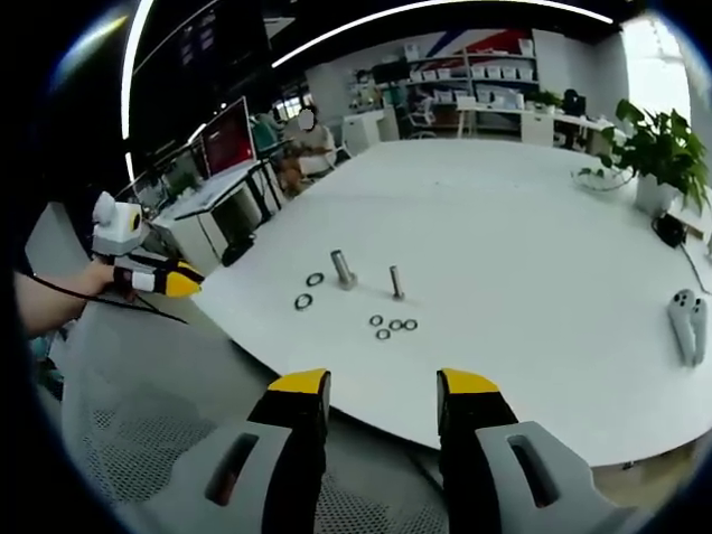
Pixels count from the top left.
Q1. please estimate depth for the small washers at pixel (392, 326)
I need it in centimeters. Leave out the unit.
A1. 31.2

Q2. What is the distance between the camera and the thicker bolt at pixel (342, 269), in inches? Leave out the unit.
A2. 14.6

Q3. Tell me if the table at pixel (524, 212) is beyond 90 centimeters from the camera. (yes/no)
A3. no

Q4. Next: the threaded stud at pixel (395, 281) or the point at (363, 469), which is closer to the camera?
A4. point at (363, 469)

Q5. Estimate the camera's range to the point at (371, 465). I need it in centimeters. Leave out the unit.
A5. 18.4

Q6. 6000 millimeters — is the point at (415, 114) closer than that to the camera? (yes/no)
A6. yes

